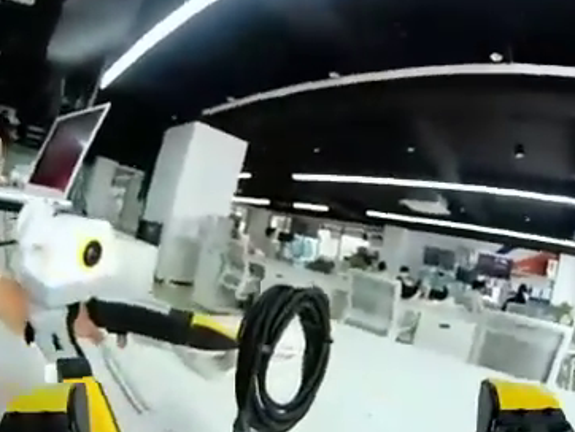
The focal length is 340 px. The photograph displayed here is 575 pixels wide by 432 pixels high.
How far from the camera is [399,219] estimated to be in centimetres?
513.1

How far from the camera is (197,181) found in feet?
14.72

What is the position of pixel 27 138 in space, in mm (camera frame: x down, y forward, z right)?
(-1329, 4098, -4133)

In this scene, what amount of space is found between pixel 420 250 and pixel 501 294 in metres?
1.50

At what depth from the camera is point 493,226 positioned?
15.611 ft

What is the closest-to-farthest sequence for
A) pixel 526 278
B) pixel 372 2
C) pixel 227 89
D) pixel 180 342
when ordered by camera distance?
pixel 180 342 < pixel 372 2 < pixel 227 89 < pixel 526 278

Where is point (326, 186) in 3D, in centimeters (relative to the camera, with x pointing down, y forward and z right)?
(-46.8, 527.3, 61.3)

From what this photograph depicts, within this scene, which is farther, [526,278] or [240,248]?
[526,278]

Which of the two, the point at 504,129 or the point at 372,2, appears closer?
the point at 372,2

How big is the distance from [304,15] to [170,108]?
297.3 centimetres

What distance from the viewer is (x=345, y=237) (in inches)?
208.19

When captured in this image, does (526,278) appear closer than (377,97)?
No

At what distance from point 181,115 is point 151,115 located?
677mm

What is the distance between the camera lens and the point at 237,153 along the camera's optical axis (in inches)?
194.58

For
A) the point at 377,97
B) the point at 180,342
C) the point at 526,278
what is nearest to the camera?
the point at 180,342

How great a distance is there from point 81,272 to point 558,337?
60.32 inches

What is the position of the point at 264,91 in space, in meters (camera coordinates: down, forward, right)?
(-1.475, 3.767, -0.266)

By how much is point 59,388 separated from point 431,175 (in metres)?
5.02

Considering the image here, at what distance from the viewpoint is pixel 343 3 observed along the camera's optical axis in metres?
2.20

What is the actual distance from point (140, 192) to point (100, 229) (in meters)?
5.47

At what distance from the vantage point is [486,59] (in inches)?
83.50

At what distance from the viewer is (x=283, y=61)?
314.0cm

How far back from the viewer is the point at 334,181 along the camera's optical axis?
5.21 metres
